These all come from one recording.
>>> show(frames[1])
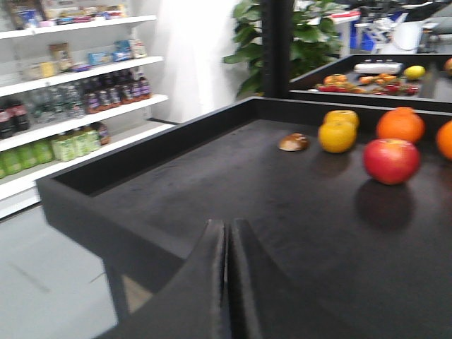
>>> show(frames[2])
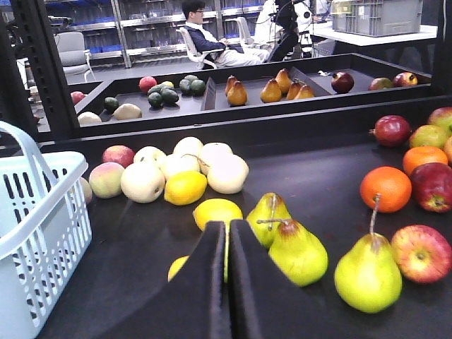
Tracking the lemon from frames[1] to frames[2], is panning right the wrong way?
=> Yes.
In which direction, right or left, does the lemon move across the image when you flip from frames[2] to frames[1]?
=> Right.
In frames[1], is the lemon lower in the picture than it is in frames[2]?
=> No.
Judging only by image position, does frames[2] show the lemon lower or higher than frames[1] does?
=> Lower.
